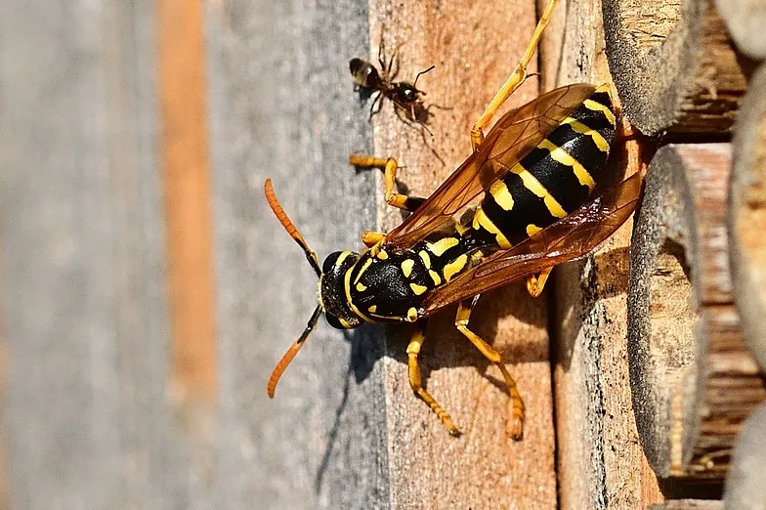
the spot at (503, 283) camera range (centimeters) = 8.9
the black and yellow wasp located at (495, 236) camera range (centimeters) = 9.3
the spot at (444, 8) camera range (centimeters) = 8.7
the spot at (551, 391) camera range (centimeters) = 8.9
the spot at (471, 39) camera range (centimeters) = 8.8
